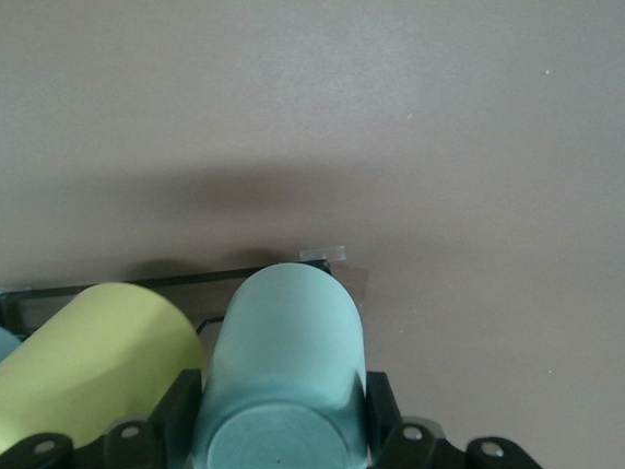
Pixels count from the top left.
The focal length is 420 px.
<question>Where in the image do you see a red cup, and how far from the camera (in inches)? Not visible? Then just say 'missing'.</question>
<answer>missing</answer>
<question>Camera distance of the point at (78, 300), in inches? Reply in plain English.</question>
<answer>The distance between the camera and the point at (78, 300) comes out to 7.7 inches.</answer>
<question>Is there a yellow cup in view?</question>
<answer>Yes</answer>
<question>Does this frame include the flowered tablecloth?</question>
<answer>No</answer>
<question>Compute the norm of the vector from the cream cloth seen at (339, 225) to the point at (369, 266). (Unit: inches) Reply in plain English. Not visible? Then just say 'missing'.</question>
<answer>missing</answer>
